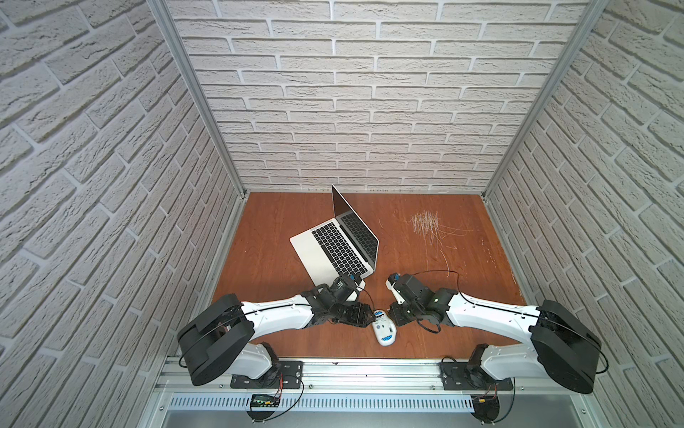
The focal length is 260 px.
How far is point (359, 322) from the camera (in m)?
0.733
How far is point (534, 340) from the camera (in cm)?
43.7
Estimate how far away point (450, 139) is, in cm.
105.7
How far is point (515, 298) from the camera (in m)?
0.907
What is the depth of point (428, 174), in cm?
119.3
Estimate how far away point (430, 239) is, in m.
1.069
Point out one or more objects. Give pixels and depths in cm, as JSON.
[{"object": "left green controller board", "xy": [258, 401], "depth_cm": 73.7}, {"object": "aluminium front rail frame", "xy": [256, 394], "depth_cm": 73.3}, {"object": "right black controller board", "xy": [485, 406], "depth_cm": 72.5}]
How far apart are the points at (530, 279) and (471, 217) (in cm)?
32.3
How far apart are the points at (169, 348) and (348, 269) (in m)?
0.611
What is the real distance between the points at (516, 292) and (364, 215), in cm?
64.0
